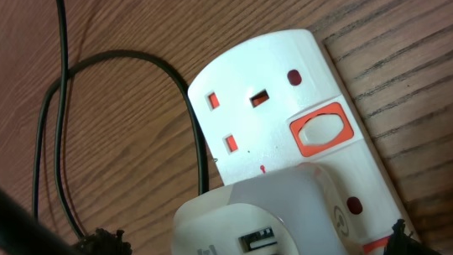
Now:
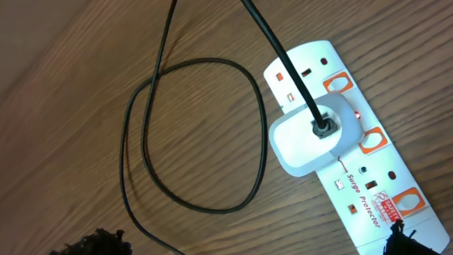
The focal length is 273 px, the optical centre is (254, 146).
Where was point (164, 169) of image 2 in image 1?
[84, 209]
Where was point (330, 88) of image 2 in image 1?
[303, 138]
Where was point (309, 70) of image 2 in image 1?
[266, 93]
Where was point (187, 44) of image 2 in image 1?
[103, 25]
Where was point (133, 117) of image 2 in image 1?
[50, 130]
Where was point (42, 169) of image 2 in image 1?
out of view
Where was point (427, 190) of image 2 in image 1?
out of view
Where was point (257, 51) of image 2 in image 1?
[195, 42]
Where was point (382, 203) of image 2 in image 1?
out of view
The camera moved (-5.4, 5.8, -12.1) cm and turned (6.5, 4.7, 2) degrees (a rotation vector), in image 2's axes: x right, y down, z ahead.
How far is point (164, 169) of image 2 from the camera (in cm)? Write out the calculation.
Same point in image 1: (84, 209)
Lens distortion: small
Without the rotation = (84, 209) rotated by (-6.5, -4.7, -2) degrees = (47, 254)
Shift in x = 47 - 164 = -117 px
Pixels from centre = 47 - 254 = -207 px
Depth = (focal length * move right - pixels from centre * move ahead) / shift = (273 * (-5.4) - (-207) * (-12.1)) / (-117) = (-1474.2 - 2504.7) / (-117) = -3978.9 / (-117) = 34.0 cm
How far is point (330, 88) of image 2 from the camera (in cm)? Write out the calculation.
Same point in image 1: (303, 138)
Lens distortion: small
Without the rotation = (303, 138) rotated by (-6.5, -4.7, -2) degrees = (280, 168)
Shift in y = 168 - 88 = 80 px
Pixels from centre = 168 - 146 = 22 px
Depth = (focal length * move down - pixels from centre * move ahead) / shift = (273 * 5.8 - 22 * (-12.1)) / 80 = (1583.4 - (-266.2)) / 80 = 1849.6 / 80 = 23.1 cm
